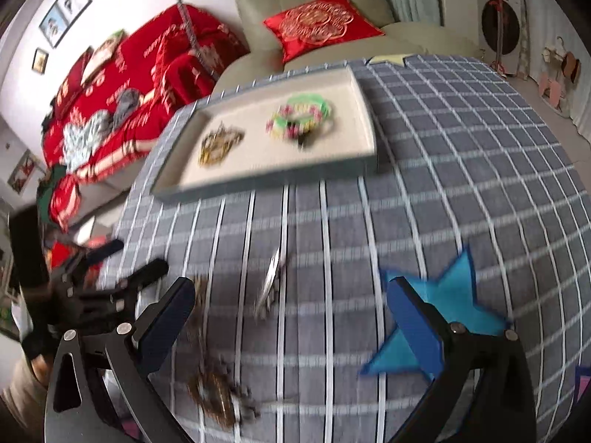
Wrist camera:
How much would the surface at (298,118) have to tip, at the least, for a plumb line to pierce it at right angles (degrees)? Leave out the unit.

4

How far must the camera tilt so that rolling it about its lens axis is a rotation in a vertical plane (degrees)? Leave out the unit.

56

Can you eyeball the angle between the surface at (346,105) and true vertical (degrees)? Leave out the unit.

89

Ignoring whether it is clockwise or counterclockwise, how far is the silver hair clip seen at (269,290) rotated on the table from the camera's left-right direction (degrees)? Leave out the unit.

71

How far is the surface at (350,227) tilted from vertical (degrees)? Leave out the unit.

90

